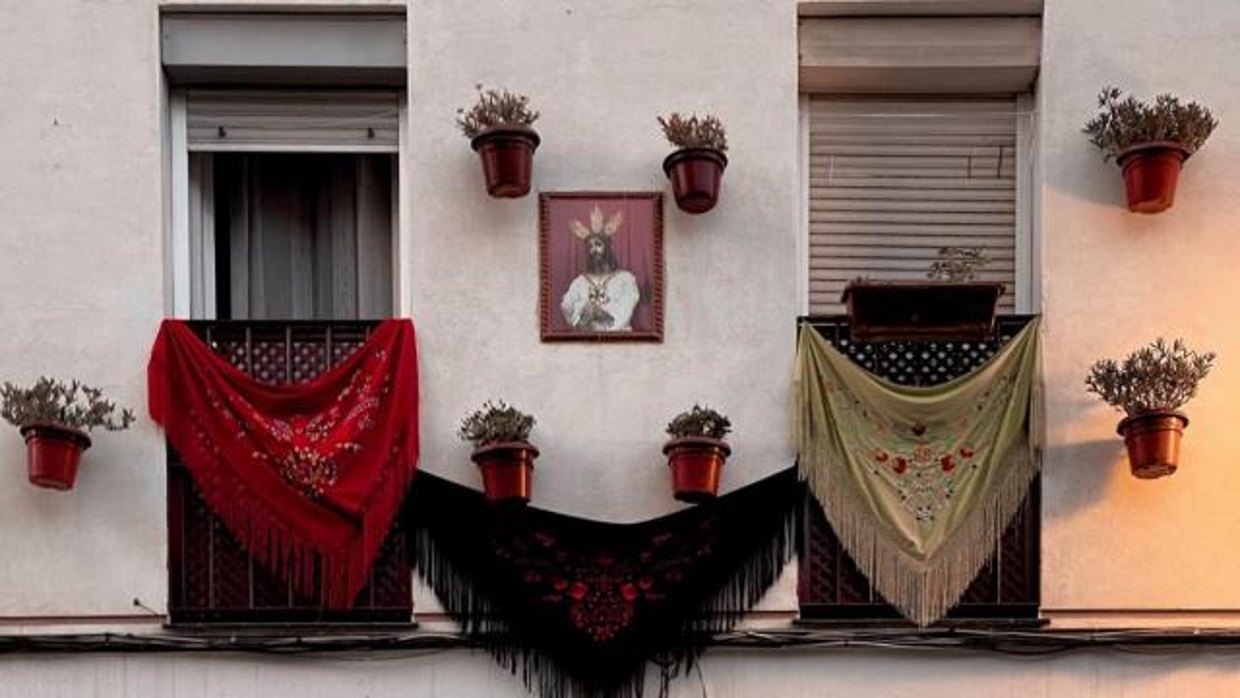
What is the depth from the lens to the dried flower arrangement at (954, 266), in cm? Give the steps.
Edge pixels: (930, 264), (986, 265)
Real span across the view ≈ 29.8 cm
Span in pixels = √((986 − 930)² + (265 − 264)²) = 56 px
Focal length ≈ 2040 px
Depth = focal length × real span / span in pixels = 2040 × 29.8 / 56 = 1085.6 cm
